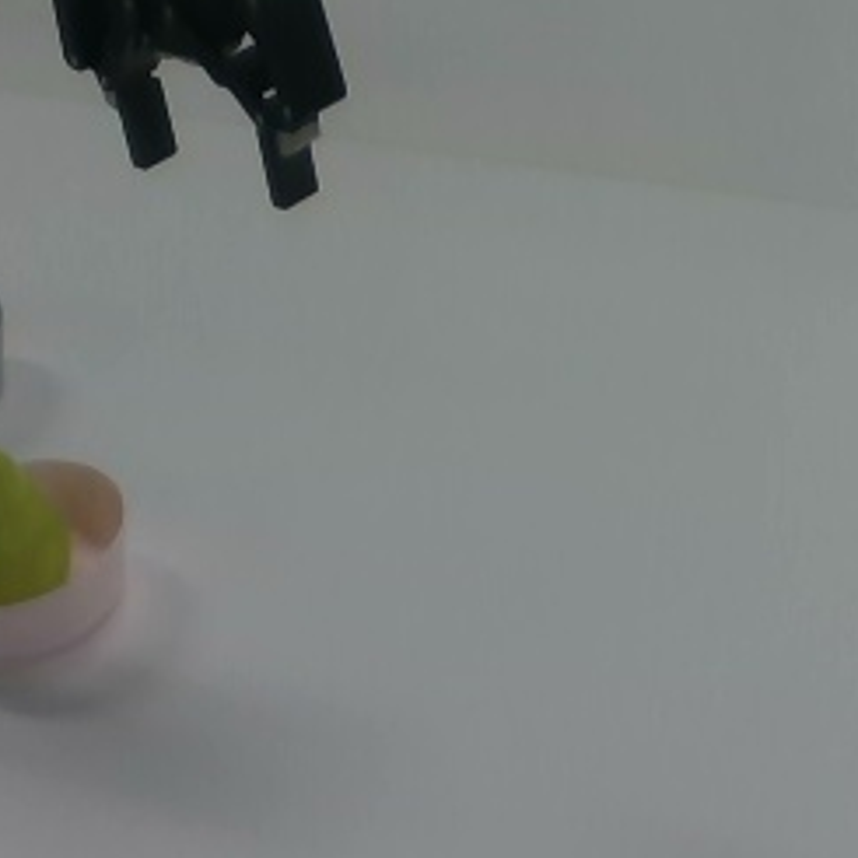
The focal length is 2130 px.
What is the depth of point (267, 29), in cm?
82.8
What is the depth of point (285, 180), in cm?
87.5
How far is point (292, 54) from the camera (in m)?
0.83
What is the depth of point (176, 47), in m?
0.88
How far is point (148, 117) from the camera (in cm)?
93.5
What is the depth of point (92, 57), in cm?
92.8
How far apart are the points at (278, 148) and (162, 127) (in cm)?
9.5
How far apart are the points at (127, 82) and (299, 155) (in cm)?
10.3
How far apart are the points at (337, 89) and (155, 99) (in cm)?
12.0
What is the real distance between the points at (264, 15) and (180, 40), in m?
0.05
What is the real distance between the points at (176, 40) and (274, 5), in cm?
6.8
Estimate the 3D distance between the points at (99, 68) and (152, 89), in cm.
2.5
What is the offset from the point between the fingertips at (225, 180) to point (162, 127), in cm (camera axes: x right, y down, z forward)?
-3.1, -2.4, 2.5
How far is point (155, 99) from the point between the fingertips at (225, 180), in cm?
5.2
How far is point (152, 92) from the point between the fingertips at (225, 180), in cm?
5.4
